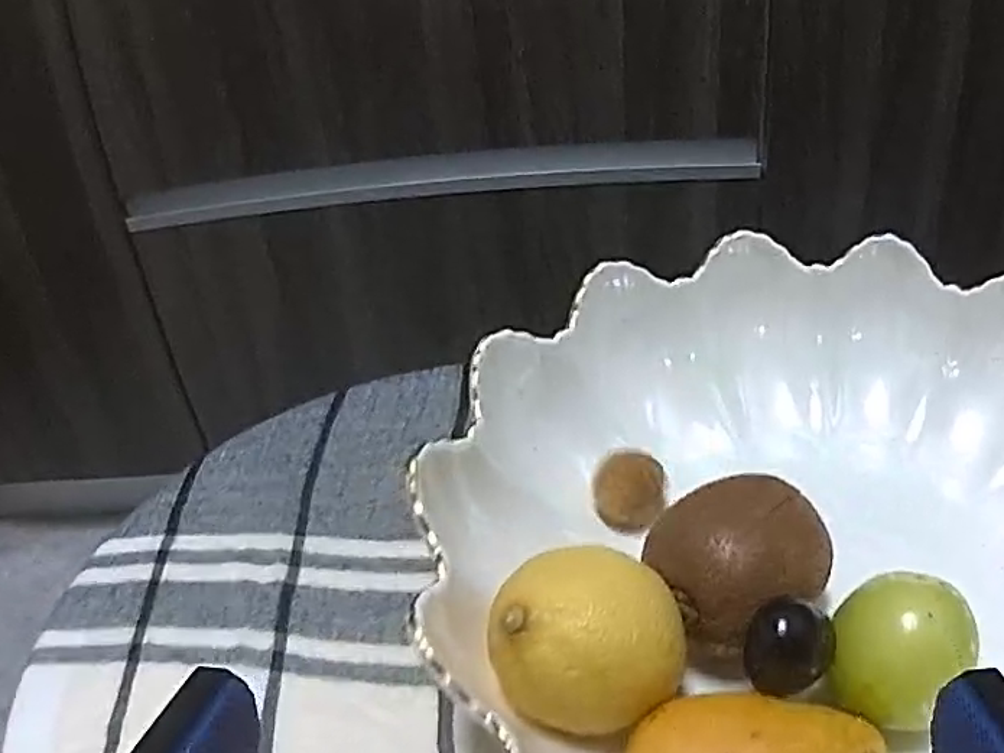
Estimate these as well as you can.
If the arms must not cross, with one working from the image's left and the other from its right, which object goes to the left arm, the kiwi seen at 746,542 or the lemon? The lemon
To move the view from the kiwi over to the green fruit seen at 906,633, should the frame pan left or right? Right
Measuring horizontal pixel position from the image's left edge, is the lemon farther from that edge than the green fruit seen at 906,633? No
If I flick the dark purple fruit seen at 786,646 sideways toward whichever left-or-right border of the image is farthest, does it go right or left? Left
